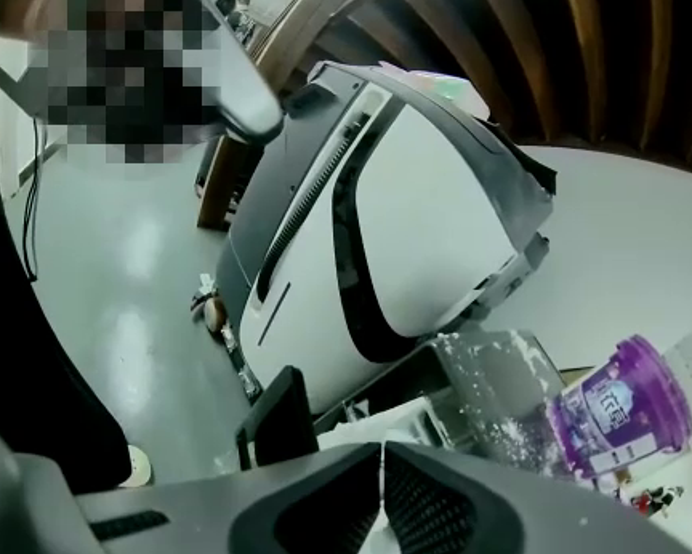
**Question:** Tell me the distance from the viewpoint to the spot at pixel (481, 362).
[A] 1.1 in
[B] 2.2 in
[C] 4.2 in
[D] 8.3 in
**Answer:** D

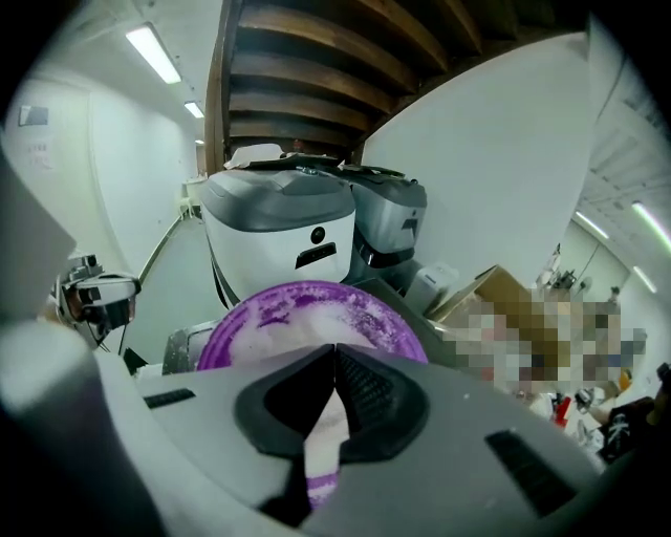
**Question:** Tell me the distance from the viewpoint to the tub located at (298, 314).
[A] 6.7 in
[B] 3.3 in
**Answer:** A

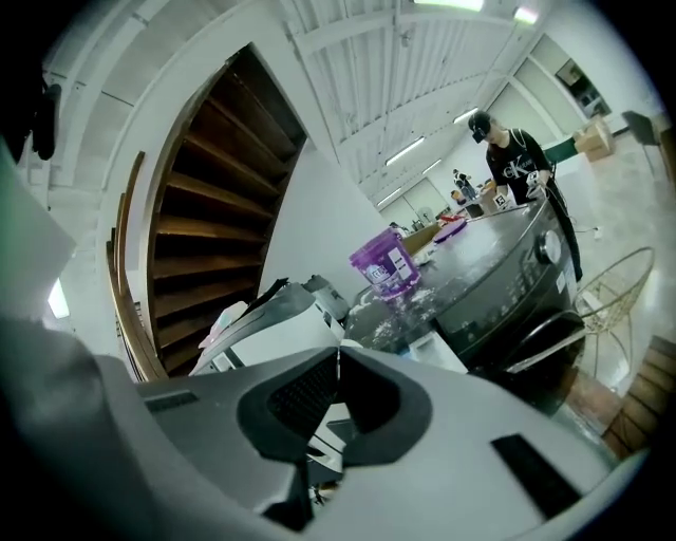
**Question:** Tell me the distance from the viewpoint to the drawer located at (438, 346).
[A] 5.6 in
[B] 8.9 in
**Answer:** B

